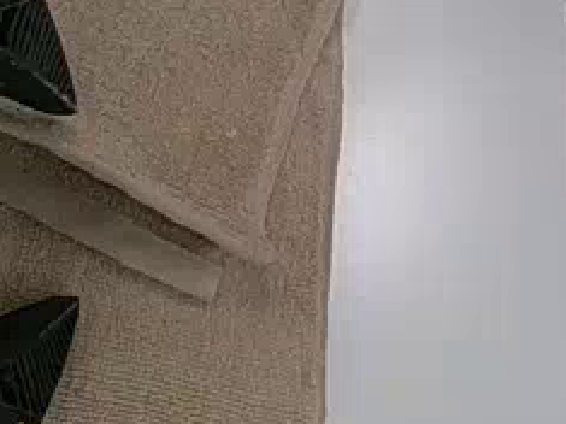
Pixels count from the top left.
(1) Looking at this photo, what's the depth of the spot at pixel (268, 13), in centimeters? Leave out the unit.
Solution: 27.7
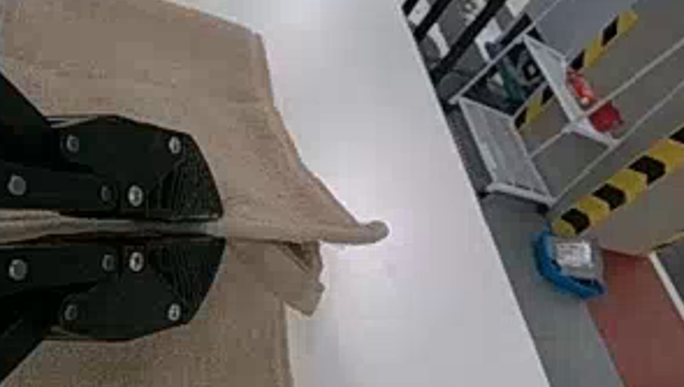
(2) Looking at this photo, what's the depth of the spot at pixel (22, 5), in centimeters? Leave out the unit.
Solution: 34.8
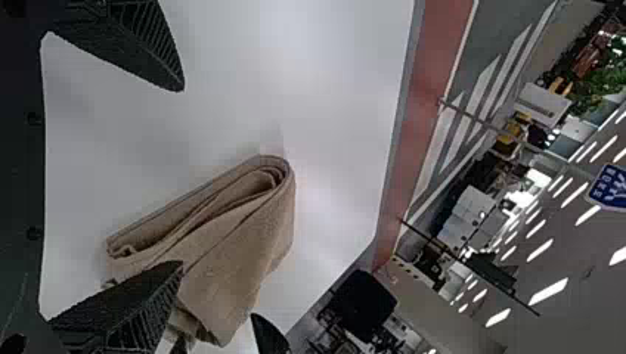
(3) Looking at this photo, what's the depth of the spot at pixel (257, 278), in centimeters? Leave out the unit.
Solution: 38.3
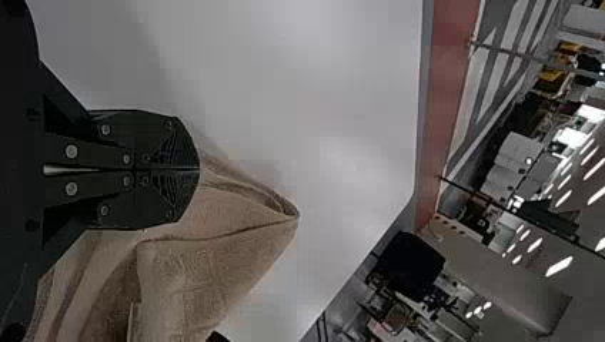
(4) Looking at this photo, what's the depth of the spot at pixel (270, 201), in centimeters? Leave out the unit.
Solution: 30.6
